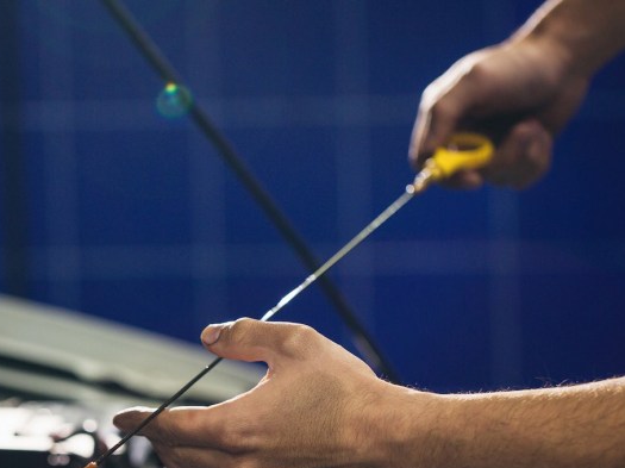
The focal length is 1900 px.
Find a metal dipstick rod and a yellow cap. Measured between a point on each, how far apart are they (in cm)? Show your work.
Metal dipstick rod: pixel (423, 180), depth: about 127.4 cm
Yellow cap: pixel (455, 158), depth: about 131.3 cm
Gap in the image plane: about 3.1 cm
Depth gap = 131.3 - 127.4 = 3.9 cm
Straight-line distance = sqrt(gap in the image plane^2 + depth gap^2) = sqrt(3.1^2 + 3.9^2) = 5.0 cm
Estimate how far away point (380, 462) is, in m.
0.959
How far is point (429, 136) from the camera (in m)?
1.331
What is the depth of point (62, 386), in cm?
142.9
